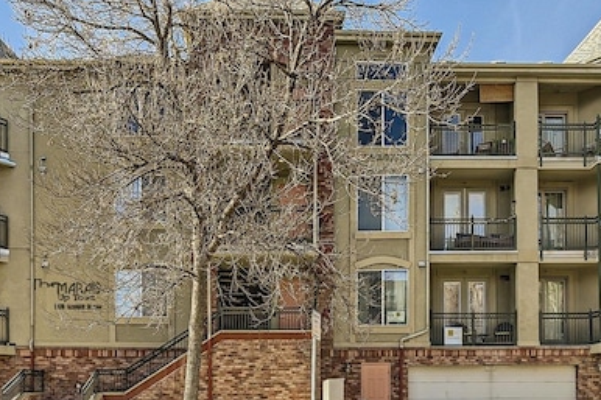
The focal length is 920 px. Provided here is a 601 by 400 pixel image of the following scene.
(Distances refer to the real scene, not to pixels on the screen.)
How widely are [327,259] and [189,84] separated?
15.3 feet

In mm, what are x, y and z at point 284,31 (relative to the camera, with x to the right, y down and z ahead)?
(-330, -3374, 18563)

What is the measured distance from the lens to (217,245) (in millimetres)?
16632

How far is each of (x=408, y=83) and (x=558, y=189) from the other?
12889 mm

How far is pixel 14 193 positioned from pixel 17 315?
344 centimetres

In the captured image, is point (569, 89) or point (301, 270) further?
point (569, 89)

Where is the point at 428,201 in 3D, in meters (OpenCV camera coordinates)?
(3.72, 0.05, 26.77)

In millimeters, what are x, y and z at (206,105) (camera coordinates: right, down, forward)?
(-1642, -1654, 16061)

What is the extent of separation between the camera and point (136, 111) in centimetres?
1605

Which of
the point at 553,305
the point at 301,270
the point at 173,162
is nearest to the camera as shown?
the point at 173,162

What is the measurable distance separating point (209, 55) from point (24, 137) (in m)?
11.3

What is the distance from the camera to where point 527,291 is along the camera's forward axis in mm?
26181

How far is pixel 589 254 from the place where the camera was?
26.4 m

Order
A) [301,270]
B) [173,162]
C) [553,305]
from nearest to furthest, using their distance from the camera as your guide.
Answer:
[173,162] < [301,270] < [553,305]

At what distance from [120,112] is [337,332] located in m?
11.5

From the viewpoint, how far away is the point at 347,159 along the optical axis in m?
16.6

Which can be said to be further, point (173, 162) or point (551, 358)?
point (551, 358)

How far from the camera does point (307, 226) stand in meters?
24.4

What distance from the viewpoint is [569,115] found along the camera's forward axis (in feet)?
92.6

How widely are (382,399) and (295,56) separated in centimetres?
1224

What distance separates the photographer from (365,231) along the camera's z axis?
26307 mm

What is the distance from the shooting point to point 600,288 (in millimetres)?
25782

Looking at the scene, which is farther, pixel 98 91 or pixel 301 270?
pixel 301 270
